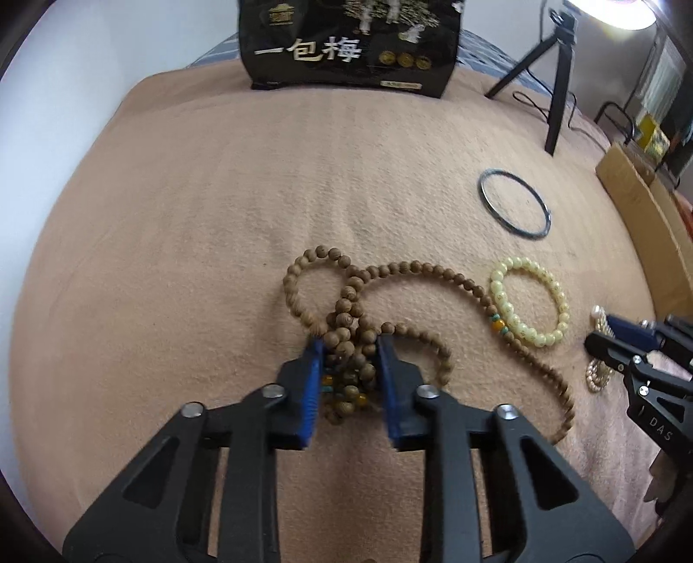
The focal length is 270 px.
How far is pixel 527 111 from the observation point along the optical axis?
0.29m

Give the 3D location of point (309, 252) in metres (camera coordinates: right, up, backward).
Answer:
(-0.020, 0.011, -0.140)

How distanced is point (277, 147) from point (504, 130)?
24.7 cm

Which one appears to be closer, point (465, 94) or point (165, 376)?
point (165, 376)

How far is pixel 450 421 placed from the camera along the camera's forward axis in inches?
2.43

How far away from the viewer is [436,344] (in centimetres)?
11.9

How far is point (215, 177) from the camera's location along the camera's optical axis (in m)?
0.17

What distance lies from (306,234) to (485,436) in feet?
0.42

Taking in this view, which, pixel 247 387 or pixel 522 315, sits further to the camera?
pixel 522 315

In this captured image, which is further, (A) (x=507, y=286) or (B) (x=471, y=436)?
(A) (x=507, y=286)

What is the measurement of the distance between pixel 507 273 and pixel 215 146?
23.7 cm

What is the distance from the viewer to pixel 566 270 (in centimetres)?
14.8

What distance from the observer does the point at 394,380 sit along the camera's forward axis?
0.08 metres

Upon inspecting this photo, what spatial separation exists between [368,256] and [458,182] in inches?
3.83

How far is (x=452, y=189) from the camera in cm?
17.3

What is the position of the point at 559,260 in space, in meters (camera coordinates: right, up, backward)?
(0.157, 0.010, -0.151)

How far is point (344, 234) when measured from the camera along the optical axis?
14.8 cm
